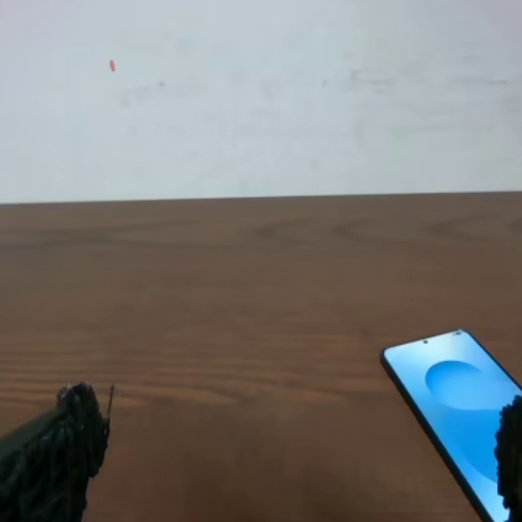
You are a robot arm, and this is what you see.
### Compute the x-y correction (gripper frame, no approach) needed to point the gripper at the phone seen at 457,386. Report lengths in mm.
105 millimetres right, 141 millimetres down.

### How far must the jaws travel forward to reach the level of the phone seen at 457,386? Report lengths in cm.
About 17.5 centimetres.

